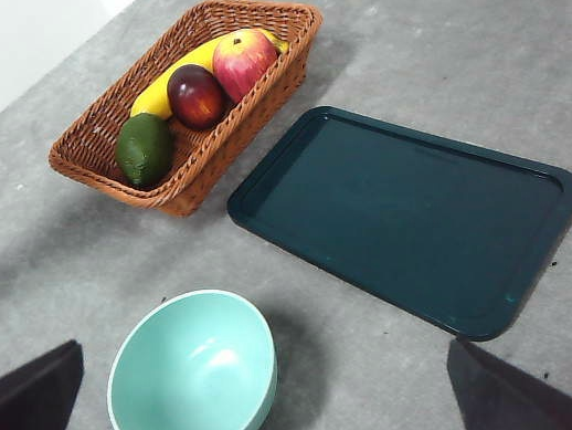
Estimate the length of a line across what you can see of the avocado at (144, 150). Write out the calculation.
True span ≈ 5.8 cm
Edge pixels: (115, 150), (172, 150)
Apparent span = 172 − 115 = 57 px
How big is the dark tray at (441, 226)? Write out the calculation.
True span ≈ 26.7 cm
Edge pixels: (280, 140), (540, 267)
Apparent span = √((540 − 280)² + (267 − 140)²) = 289 px
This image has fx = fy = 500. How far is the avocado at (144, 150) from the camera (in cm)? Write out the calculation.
Distance from the camera = focal length × true span / apparent span = 500 × 5.8 / 57 = 50.9 cm
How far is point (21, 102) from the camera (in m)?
0.76
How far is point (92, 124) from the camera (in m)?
0.56
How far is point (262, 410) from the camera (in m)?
0.32
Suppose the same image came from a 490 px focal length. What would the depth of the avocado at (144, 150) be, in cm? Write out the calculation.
Distance from the camera = focal length × true span / apparent span = 490 × 5.8 / 57 = 49.9 cm
